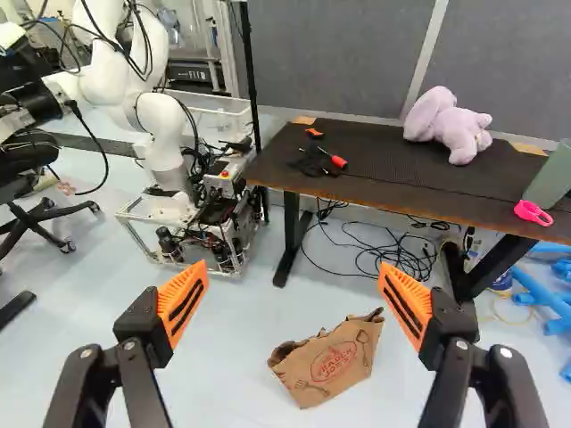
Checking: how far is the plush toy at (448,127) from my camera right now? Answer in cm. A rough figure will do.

73 cm.

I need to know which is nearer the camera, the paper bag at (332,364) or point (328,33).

The paper bag at (332,364).

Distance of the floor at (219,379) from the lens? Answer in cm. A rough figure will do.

82 cm.

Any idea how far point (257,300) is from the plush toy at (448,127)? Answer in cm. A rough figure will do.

106 cm.

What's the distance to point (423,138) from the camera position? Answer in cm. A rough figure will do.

81 cm.

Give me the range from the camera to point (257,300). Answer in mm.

1053 mm.

